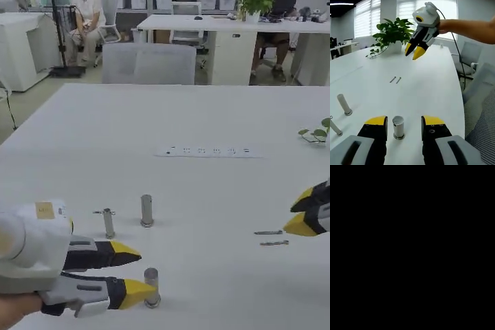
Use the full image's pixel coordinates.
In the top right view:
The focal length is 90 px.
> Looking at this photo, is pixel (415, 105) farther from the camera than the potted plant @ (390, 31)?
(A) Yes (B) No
(B) No
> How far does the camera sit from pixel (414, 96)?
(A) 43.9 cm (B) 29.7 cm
(B) 29.7 cm
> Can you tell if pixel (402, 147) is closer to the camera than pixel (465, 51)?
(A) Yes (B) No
(A) Yes
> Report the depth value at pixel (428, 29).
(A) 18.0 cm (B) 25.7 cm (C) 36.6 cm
(B) 25.7 cm
